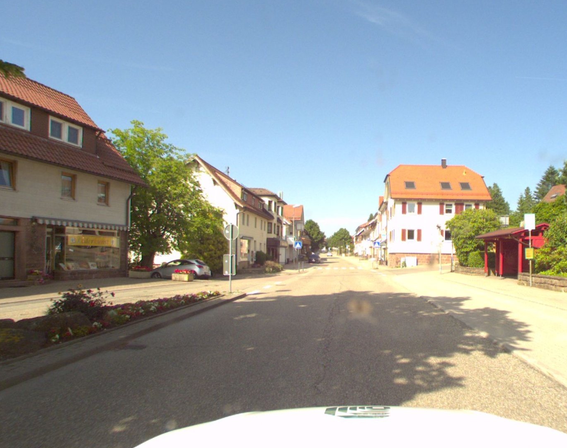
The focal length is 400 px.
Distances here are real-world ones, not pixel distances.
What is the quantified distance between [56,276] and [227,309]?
13021 mm

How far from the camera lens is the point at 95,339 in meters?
7.40

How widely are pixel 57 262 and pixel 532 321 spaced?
71.8ft

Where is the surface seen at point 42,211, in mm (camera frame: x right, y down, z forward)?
(-10480, -466, 20304)

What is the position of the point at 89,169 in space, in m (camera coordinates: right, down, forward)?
(-9.21, -2.56, 22.03)

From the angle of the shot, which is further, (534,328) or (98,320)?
(98,320)

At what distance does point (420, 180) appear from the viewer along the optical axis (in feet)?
144

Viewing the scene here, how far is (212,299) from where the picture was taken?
13332 millimetres

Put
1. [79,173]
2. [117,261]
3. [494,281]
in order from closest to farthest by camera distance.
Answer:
[494,281], [79,173], [117,261]

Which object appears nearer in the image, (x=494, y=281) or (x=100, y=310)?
(x=100, y=310)

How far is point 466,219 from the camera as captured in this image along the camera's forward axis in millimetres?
26651

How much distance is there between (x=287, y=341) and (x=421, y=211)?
3732cm

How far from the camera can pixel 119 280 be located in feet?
72.4

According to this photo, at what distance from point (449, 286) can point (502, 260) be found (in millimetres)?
5589

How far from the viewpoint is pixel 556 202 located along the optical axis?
23.2 metres

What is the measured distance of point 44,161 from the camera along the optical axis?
64.7ft

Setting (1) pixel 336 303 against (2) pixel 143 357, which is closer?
(2) pixel 143 357

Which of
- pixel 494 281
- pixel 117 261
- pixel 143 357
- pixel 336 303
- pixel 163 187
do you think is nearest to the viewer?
pixel 143 357

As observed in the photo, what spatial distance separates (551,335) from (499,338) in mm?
1171

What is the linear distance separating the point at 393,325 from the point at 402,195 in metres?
35.3

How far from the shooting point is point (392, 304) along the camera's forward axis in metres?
11.8

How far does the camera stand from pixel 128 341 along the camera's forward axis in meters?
7.72

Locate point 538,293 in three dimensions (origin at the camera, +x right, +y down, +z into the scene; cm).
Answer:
(943, 250, 1332)
